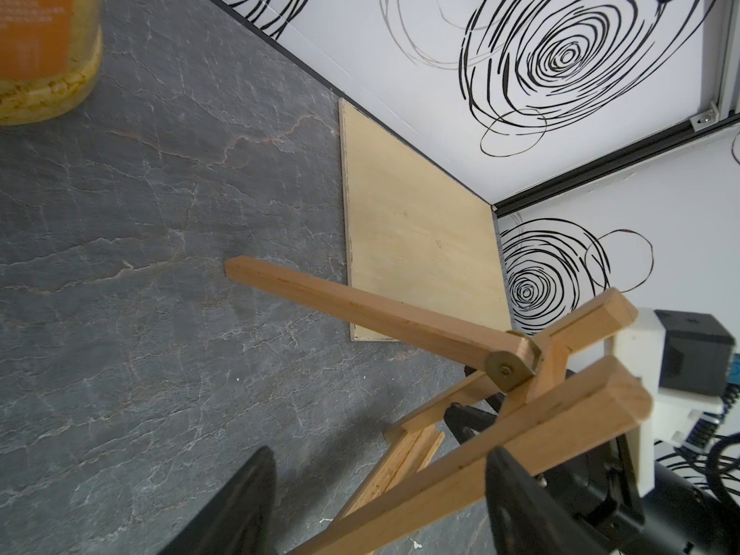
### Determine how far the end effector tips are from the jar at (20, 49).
23.2 cm in a straight line.

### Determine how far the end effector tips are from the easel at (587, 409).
6.5 cm in a straight line.

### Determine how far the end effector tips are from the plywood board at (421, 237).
40.2 cm in a straight line.

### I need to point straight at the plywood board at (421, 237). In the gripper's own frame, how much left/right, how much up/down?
It's 5.9 cm right and 7.2 cm down.

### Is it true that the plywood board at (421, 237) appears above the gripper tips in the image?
Yes.

